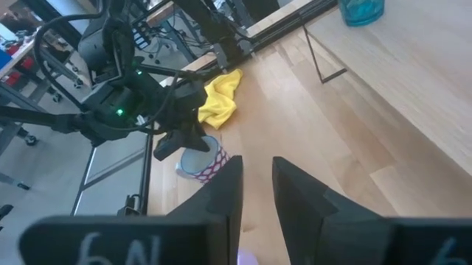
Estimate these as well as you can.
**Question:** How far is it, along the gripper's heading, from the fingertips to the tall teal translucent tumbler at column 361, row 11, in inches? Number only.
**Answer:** 13.2

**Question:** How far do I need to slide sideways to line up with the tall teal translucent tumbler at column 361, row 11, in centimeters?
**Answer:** 19.3 right

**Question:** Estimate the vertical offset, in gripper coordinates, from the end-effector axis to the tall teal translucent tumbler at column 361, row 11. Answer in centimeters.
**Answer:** 10.3 up

